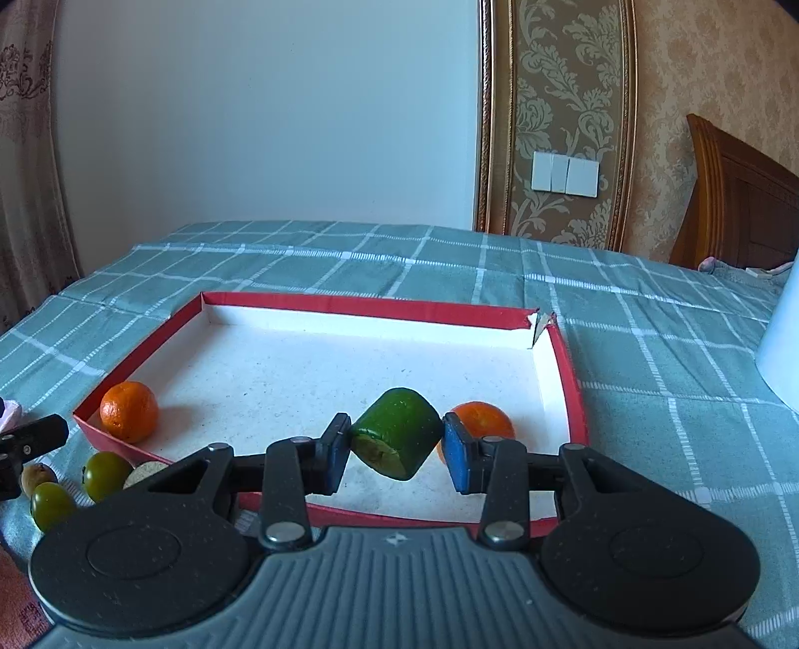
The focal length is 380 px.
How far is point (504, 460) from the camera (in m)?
0.082
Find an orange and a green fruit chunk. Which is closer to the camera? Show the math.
Orange: at (129, 406), depth ~ 19.4 cm
Green fruit chunk: at (398, 431), depth ~ 12.1 cm
Comparison: 12.1 < 19.4
Answer: green fruit chunk
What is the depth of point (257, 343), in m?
0.314
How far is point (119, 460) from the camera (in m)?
0.166
